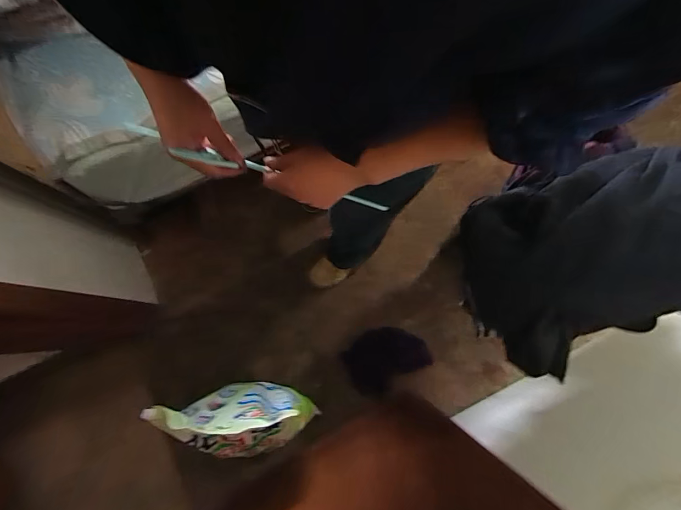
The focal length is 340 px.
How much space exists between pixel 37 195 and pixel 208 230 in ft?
1.362

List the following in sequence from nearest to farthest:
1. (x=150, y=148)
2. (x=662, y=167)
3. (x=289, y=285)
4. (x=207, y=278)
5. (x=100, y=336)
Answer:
(x=662, y=167)
(x=150, y=148)
(x=207, y=278)
(x=289, y=285)
(x=100, y=336)

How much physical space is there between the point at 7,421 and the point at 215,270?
1094 millimetres

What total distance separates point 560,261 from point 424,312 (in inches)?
28.11

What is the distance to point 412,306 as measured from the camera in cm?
114.5

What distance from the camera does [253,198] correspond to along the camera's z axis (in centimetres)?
116.3

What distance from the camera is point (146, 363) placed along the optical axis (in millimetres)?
1773

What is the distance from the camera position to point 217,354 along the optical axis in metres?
1.063

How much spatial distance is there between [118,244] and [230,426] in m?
0.704

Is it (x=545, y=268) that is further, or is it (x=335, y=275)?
(x=335, y=275)

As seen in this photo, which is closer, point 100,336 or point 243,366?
point 243,366

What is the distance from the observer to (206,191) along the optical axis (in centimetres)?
108.8

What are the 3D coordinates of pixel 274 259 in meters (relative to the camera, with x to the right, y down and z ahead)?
(-0.229, 0.016, 1.177)

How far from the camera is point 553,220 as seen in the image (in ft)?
1.457

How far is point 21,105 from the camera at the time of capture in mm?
747

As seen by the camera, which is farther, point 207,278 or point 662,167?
point 207,278

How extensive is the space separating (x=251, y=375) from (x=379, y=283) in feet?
1.684

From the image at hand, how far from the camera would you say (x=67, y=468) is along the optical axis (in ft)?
4.770

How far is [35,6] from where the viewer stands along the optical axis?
2.288 ft

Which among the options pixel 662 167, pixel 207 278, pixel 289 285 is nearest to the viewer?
pixel 662 167

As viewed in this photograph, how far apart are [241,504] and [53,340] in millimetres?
941

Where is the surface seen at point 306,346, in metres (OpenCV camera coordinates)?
(-0.113, 0.309, 1.140)

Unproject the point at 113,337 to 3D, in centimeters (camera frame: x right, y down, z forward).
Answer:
(-109.3, 39.8, 163.6)
